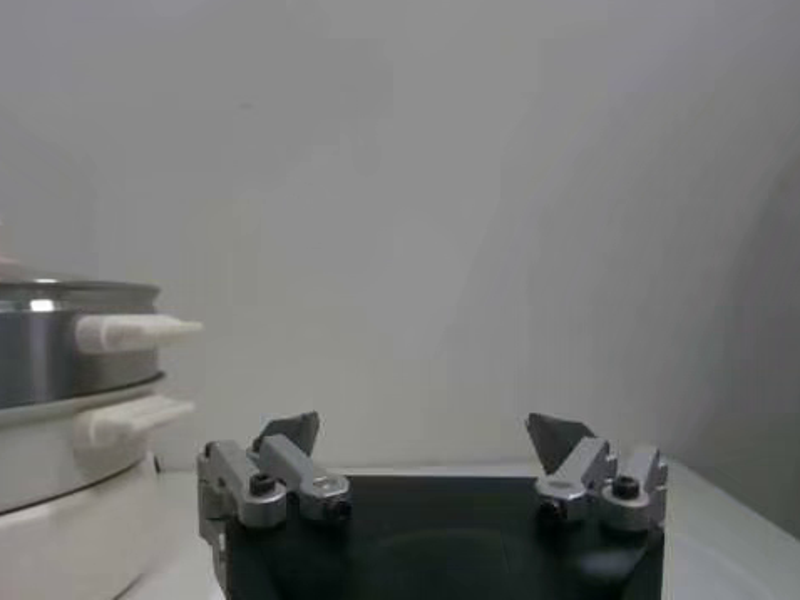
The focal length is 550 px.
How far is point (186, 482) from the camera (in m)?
0.65
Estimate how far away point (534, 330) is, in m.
0.70
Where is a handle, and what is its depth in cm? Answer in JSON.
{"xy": [119, 423], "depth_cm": 33.6}
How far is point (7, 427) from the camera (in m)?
0.30
